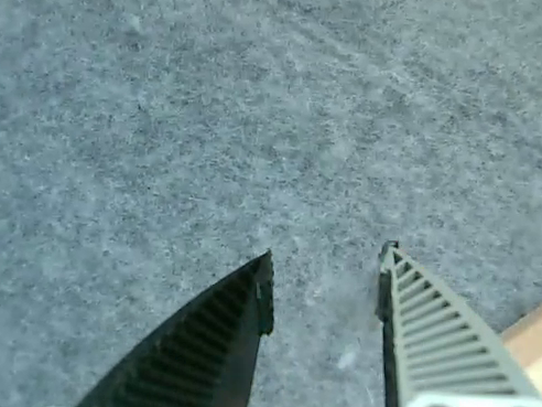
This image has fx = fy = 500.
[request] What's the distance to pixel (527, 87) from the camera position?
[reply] 6.3 in
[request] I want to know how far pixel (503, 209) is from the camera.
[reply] 6.3 in
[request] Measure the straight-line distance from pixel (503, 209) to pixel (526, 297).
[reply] 1.2 in
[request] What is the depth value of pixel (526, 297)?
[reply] 6.2 in
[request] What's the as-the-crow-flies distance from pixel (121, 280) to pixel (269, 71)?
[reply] 3.3 in
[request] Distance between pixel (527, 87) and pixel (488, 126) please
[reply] 0.7 in
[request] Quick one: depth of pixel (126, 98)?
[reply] 6.6 in
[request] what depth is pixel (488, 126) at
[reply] 6.3 in
